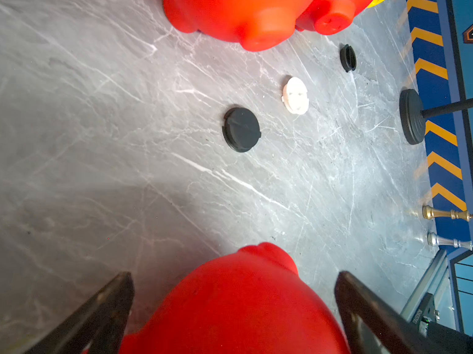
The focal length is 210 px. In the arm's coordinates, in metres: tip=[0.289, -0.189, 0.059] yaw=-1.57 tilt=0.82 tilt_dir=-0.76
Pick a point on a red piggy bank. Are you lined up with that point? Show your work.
Red piggy bank: at (249, 15)
Where the gripper would land if lowered straight down: (236, 283)
Error right in the picture ≈ 0.008 m
Error up in the picture ≈ 0.128 m
Picture right, in the arm's axes = (cos(yaw), sin(yaw)) = (cos(-1.57), sin(-1.57)) = (0.001, -1.000)
Picture up, in the arm's axes = (-sin(yaw), cos(yaw)) = (1.000, 0.001)
Move = error right × picture right + error up × picture up = 0.008 × (0.001, -1.000) + 0.128 × (1.000, 0.001) = (0.128, -0.008) m
Target = tip + move = (0.289, -0.189) + (0.128, -0.008) = (0.417, -0.197) m
Distance to move = √(0.128² + (-0.008)²) = 0.128 m
Lined up (within 0.02 m)? 0.128 ≥ 0.02, so no
